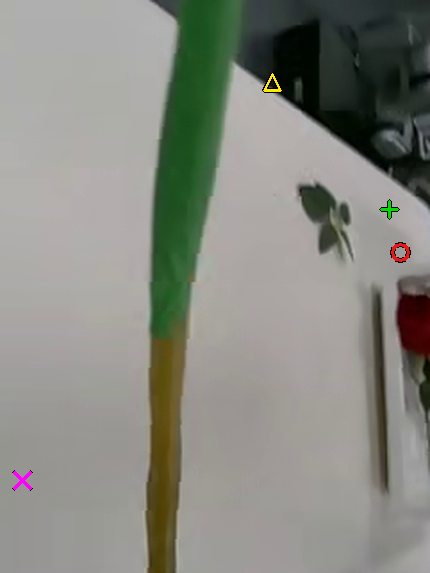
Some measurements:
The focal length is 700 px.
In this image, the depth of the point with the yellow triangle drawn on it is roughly 2.6m.
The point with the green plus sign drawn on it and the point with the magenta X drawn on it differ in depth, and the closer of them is the point with the magenta X drawn on it.
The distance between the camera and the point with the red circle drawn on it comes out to 1.2m.
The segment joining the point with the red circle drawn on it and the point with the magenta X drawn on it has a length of 0.9m.
